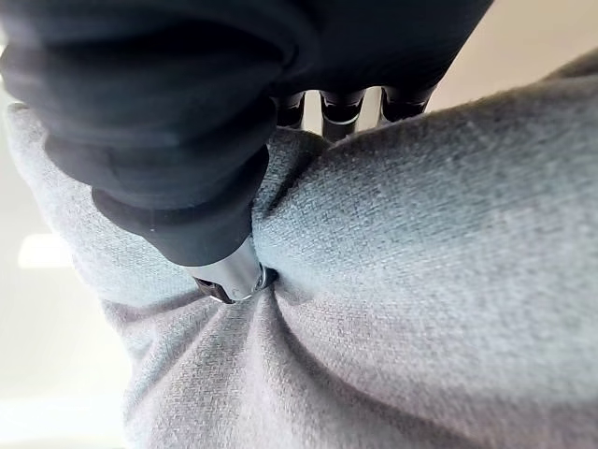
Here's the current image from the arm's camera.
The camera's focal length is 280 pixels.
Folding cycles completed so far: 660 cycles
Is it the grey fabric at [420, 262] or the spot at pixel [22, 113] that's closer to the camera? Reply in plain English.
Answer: The grey fabric at [420, 262], it seems.
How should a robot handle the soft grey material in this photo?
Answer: Grip a fold of it firmly and lift slowly so it doesn't slip or snag.
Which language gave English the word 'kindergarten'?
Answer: German
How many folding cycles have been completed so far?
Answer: 660 cycles
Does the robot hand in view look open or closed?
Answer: It looks closed, with the grey material bunched at its fingertips.
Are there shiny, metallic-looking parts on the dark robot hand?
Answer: Yes, at the fingertips.
